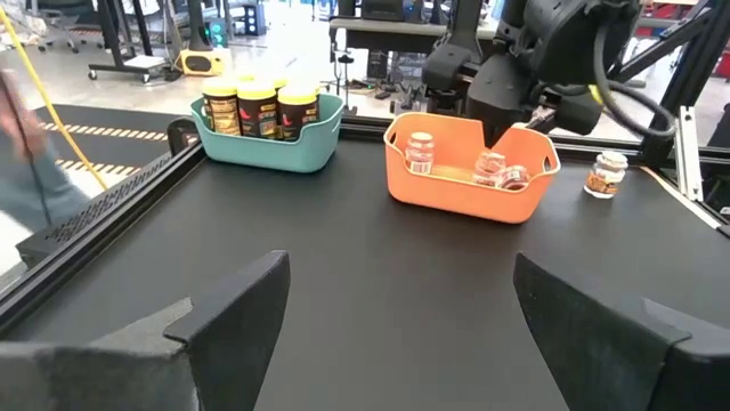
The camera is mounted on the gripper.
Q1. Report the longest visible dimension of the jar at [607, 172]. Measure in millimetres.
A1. 67 millimetres.

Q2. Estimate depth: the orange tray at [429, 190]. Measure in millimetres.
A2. 450 millimetres.

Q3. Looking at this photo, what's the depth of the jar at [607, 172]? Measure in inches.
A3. 20.0 inches.

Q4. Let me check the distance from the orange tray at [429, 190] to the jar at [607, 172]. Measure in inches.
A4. 10.4 inches.

